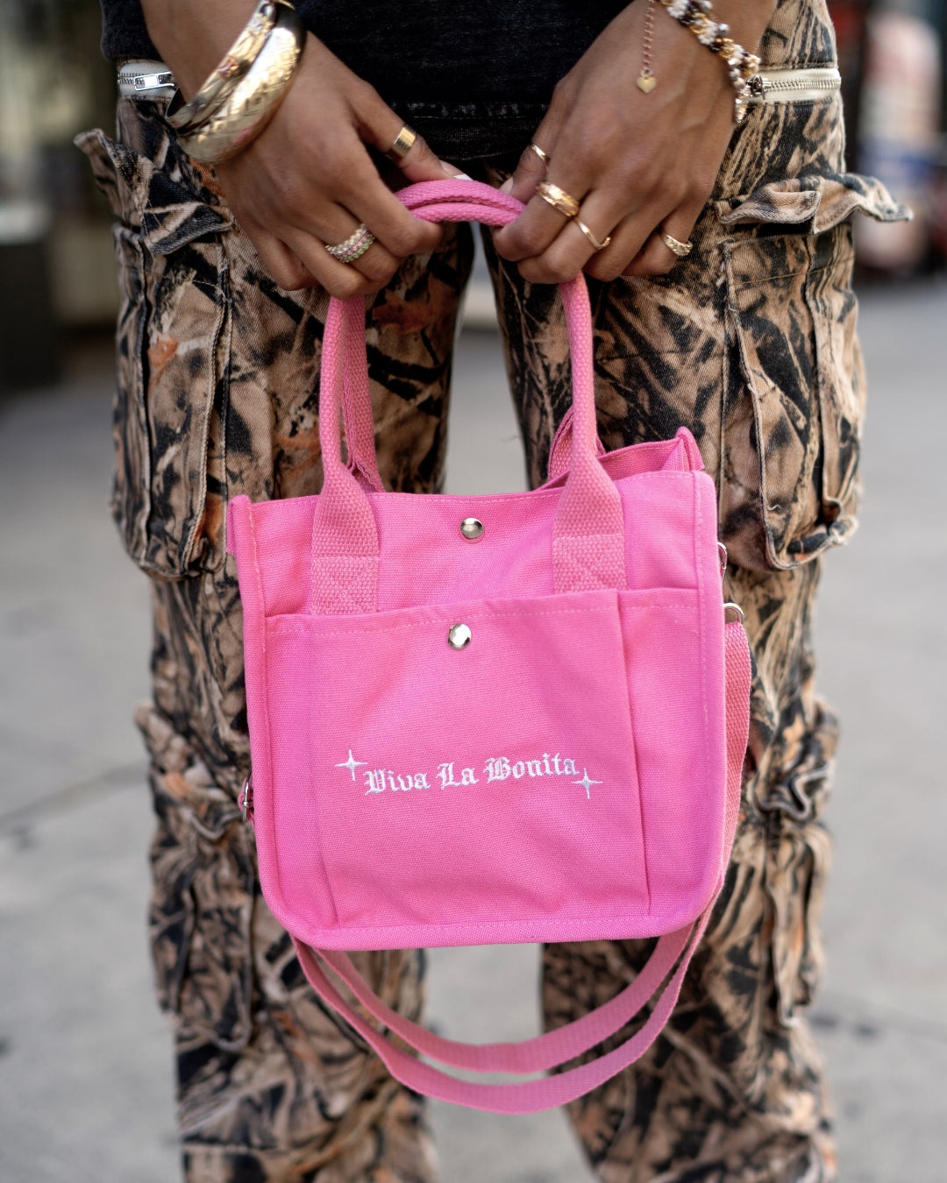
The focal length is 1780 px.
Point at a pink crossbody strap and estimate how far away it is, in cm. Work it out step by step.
Position in the image: (568, 1033)
Endpoints: (426, 1094), (750, 678)
Span in pixels = sqrt((750 - 426)**2 + (1094 - 678)**2) = 527 px
Actual span ~ 25.6 cm
Depth = focal length * actual span / span in pixels = 1780 * 25.6 / 527 = 86.5 cm
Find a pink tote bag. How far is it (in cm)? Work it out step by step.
Position in the image: (491, 713)
Endpoints: (449, 181), (520, 1111)
Span in pixels = sqrt((520 - 449)**2 + (1111 - 181)**2) = 933 px
Actual span ~ 42.1 cm
Depth = focal length * actual span / span in pixels = 1780 * 42.1 / 933 = 80.3 cm
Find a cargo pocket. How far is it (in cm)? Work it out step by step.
Position in the image: (166, 365)
Endpoints: (145, 156), (180, 575)
Span in pixels = sqrt((180 - 145)**2 + (575 - 156)**2) = 420 px
Actual span ~ 20.3 cm
Depth = focal length * actual span / span in pixels = 1780 * 20.3 / 420 = 86.0 cm
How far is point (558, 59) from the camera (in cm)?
80.3
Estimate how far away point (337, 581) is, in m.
0.810
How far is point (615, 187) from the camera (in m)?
0.766
